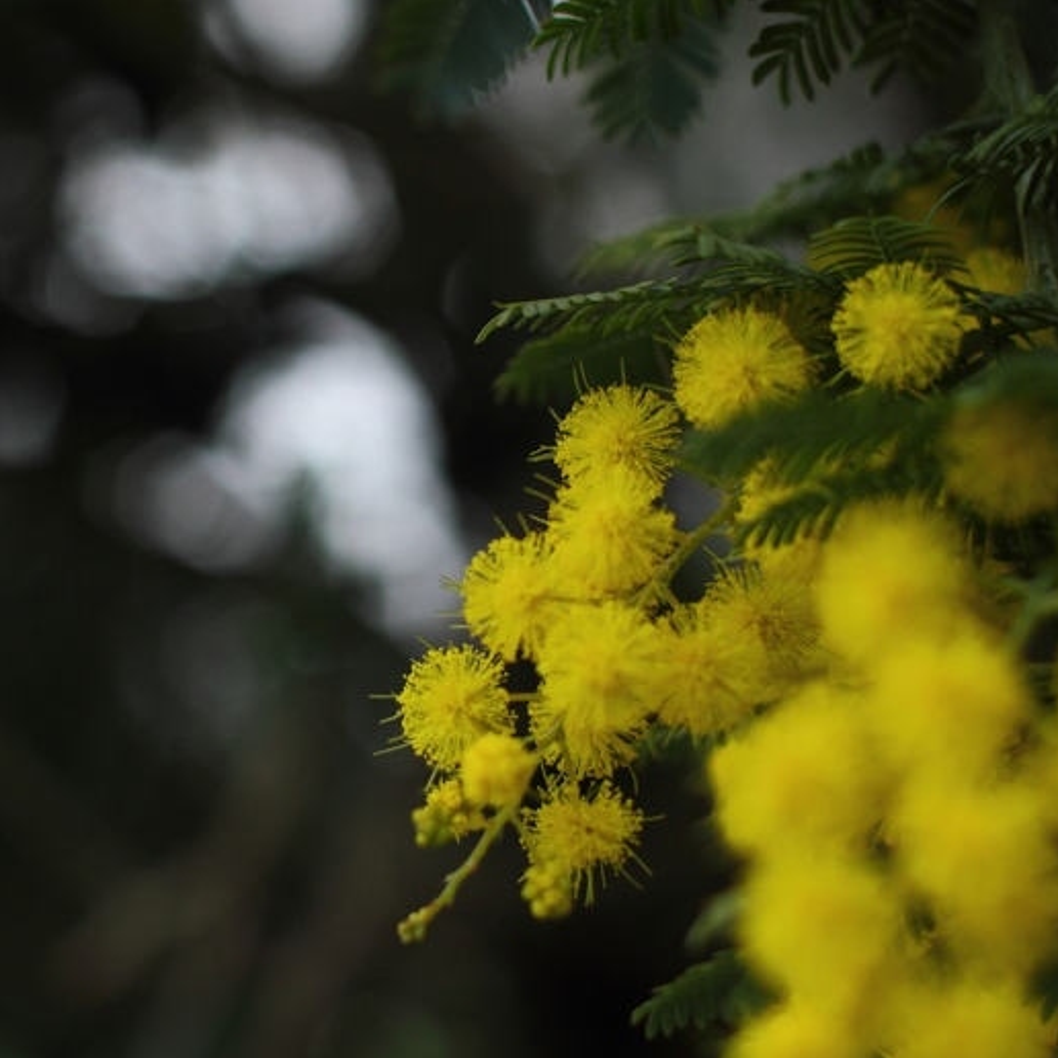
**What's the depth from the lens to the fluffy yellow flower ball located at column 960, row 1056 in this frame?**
The fluffy yellow flower ball located at column 960, row 1056 is at a depth of 0.098 metres.

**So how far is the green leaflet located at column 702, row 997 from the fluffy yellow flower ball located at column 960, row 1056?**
In the real scene, the green leaflet located at column 702, row 997 and the fluffy yellow flower ball located at column 960, row 1056 are separated by 0.024 metres, point to point.

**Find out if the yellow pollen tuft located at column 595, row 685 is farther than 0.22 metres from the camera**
no

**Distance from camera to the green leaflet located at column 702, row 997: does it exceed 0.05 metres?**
yes

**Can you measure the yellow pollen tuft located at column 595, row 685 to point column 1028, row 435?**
The yellow pollen tuft located at column 595, row 685 and point column 1028, row 435 sit about 0.028 metres from each other.

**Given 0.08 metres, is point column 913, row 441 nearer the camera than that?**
no

